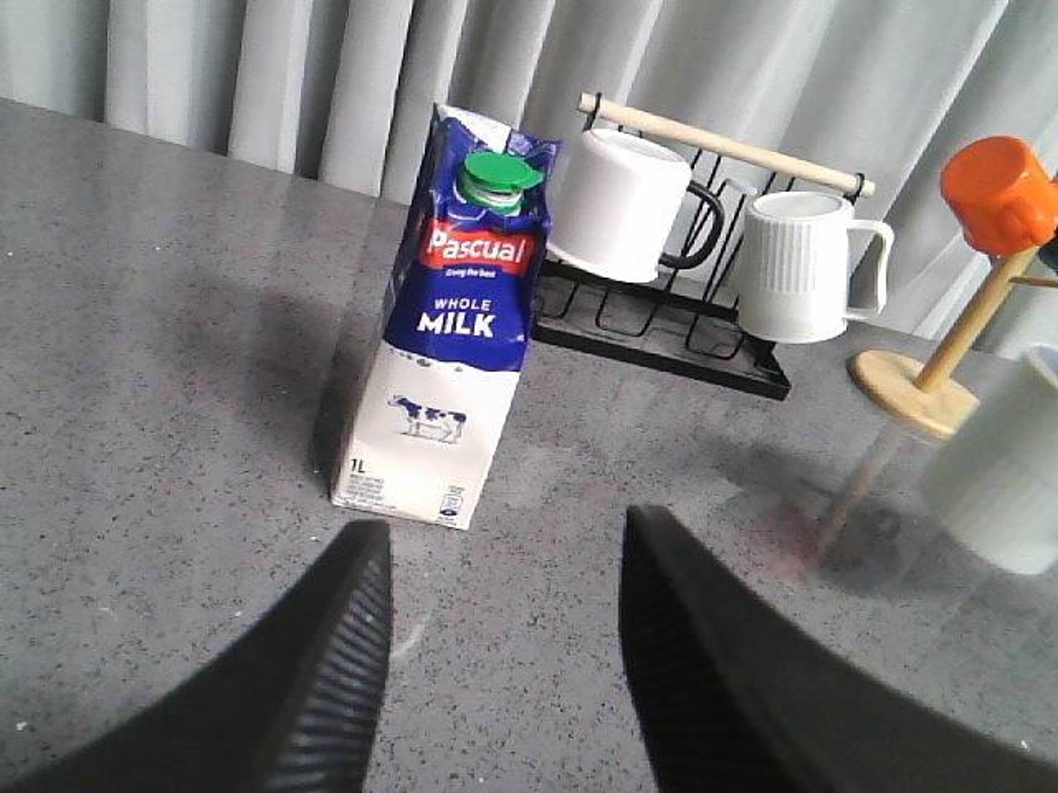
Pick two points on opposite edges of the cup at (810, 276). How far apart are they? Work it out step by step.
Real size ≈ 11.3 cm
Edge pixels: (803, 343), (820, 193)
Apparent size = √((820 - 803)² + (343 - 193)²) = 151 px
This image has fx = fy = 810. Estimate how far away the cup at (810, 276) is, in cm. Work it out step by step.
Distance from the camera = focal length × real size / apparent size = 810 × 11.3 / 151 = 60.6 cm
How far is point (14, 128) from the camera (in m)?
0.652
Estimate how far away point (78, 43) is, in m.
0.692
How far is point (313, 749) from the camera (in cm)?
7.6
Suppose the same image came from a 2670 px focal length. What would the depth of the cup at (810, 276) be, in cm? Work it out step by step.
Distance from the camera = focal length × real size / apparent size = 2670 × 11.3 / 151 = 199.8 cm
